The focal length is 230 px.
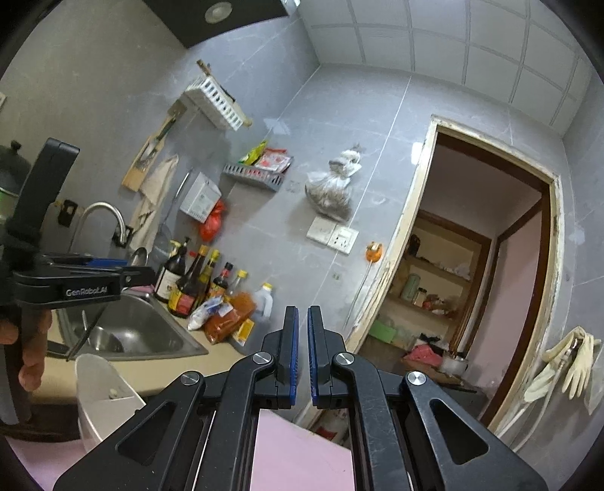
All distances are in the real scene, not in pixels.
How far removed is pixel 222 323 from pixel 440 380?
1050mm

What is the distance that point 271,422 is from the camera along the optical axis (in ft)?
1.280

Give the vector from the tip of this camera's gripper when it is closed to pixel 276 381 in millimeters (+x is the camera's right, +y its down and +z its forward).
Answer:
(-9, 9, -56)

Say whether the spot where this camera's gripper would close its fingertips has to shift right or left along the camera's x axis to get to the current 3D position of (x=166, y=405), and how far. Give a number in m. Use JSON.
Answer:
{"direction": "left", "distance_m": 0.043}

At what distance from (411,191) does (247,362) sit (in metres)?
0.859

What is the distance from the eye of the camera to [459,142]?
817 millimetres

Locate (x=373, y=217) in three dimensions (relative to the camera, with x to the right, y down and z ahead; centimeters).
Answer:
(26.2, -12.3, 79.0)

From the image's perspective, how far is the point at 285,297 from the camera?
0.812 metres

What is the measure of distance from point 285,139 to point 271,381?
43.98 inches

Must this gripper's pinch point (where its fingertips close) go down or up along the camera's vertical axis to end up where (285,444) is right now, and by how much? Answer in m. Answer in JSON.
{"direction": "down", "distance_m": 0.336}

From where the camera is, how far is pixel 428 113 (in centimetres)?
82.2

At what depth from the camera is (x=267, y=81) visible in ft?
2.947

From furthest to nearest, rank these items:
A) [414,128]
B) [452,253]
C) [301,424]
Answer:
[452,253] > [414,128] > [301,424]

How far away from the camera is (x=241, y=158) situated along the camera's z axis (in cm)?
100.5

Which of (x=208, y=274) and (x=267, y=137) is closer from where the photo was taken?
(x=208, y=274)

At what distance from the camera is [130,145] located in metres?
0.536

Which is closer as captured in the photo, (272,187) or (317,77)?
(272,187)

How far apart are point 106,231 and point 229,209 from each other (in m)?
0.559

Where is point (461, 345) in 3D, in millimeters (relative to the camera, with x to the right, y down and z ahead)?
(1321, 759, 1449)

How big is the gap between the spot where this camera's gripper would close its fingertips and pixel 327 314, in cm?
65.1

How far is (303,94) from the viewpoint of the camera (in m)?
1.092

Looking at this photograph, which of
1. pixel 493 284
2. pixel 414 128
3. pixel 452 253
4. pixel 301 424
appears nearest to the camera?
pixel 301 424

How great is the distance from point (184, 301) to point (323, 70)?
1.472 m

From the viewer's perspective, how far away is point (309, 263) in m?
0.817

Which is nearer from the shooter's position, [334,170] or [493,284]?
[334,170]

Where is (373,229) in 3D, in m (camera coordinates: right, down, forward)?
(0.257, -0.079, 0.778)

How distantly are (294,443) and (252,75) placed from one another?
1282mm
